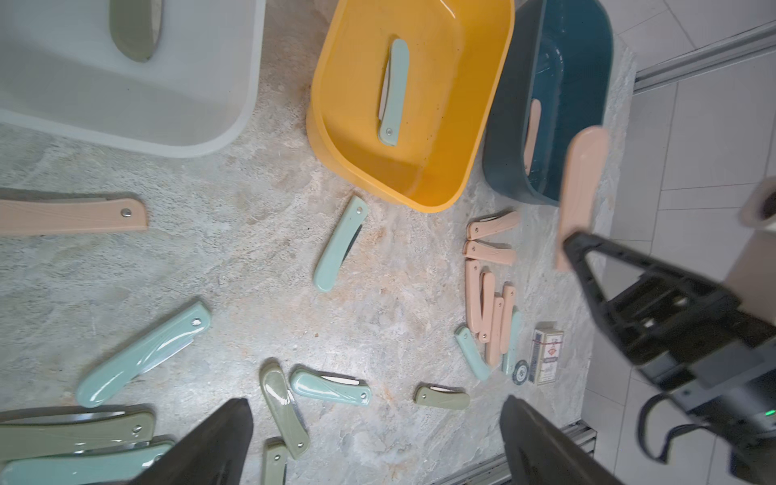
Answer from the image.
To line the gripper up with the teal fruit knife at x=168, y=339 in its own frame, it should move 16.6 centimetres left and 6.5 centimetres down.
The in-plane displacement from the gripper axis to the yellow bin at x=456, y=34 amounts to 9.1 centimetres right and 15.8 centimetres up.
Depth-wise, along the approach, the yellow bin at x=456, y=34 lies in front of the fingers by 32.4 centimetres.
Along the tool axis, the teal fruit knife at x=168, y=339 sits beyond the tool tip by 10.0 centimetres.
